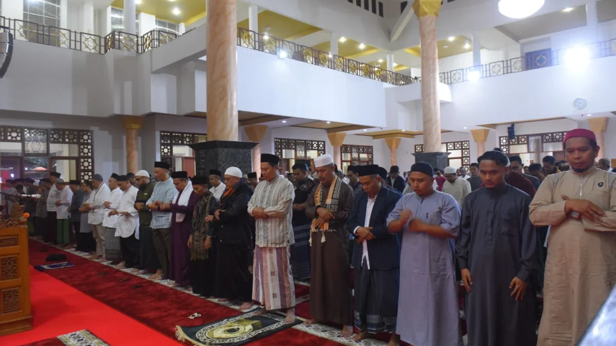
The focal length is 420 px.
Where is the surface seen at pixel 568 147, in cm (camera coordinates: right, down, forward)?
(129, -13, 208)

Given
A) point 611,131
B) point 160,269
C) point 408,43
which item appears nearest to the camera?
point 160,269

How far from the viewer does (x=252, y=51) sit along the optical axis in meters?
8.94

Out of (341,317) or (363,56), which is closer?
(341,317)

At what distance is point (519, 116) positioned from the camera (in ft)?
38.4

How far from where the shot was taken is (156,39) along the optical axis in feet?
31.4

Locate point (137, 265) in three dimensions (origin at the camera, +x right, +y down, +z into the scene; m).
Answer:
(-2.19, 1.19, 5.41)

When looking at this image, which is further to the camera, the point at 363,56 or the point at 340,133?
the point at 363,56

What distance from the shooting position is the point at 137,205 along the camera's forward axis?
498 centimetres

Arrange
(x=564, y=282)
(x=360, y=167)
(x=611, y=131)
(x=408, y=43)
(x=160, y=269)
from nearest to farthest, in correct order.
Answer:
1. (x=564, y=282)
2. (x=360, y=167)
3. (x=160, y=269)
4. (x=611, y=131)
5. (x=408, y=43)

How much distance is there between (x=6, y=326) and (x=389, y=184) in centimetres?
644

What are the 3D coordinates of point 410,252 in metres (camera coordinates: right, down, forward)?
(0.63, 0.49, 2.60)

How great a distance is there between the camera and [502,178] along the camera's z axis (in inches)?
91.0

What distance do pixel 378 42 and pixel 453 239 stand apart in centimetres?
1314

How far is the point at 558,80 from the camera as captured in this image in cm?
1101

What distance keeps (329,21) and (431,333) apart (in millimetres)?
11917

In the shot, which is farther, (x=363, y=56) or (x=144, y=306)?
(x=363, y=56)

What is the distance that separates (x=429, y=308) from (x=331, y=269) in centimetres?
83

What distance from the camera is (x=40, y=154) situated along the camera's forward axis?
9617 millimetres

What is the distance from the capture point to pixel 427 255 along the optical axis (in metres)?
2.51

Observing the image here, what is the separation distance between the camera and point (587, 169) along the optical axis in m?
2.07

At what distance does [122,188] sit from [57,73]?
17.6ft

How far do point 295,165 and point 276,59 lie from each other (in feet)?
16.8
